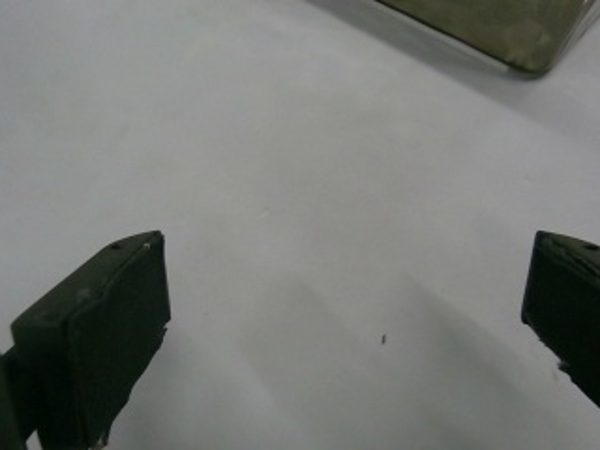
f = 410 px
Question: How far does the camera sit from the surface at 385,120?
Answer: about 0.16 m

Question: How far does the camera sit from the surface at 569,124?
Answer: about 0.16 m

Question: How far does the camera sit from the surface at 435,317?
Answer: about 0.12 m

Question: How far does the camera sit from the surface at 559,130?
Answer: about 0.15 m

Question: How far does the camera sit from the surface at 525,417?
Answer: about 0.11 m

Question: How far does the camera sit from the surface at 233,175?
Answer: about 0.15 m

